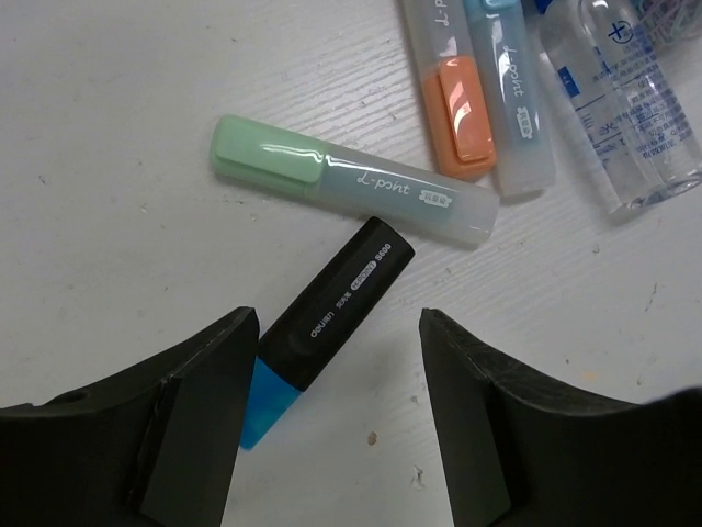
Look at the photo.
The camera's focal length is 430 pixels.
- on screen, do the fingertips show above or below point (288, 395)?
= Above
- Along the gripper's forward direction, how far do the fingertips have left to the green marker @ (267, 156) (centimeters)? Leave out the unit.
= 5.5
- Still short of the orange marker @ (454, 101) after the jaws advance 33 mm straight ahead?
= Yes
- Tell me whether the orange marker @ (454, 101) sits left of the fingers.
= No
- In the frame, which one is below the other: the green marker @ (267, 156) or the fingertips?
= The fingertips
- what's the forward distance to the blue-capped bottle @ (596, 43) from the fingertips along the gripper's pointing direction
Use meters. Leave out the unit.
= 0.089
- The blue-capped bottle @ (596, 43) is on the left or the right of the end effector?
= right
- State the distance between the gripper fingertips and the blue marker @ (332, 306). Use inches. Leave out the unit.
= 0.7
